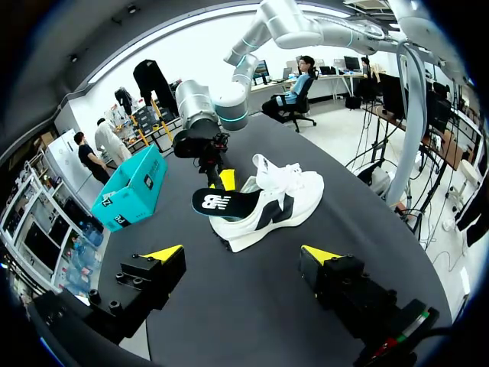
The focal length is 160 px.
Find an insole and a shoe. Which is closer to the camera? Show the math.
Insole: pixel (209, 202), depth ≈ 29.5 cm
Shoe: pixel (289, 196), depth ≈ 34.1 cm
Compare the depths: 29.5 < 34.1
Closer to the camera: insole
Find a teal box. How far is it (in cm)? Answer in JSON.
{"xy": [136, 181], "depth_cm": 50.7}
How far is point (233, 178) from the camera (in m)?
0.32
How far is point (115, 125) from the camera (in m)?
2.54
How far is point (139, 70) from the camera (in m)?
1.37
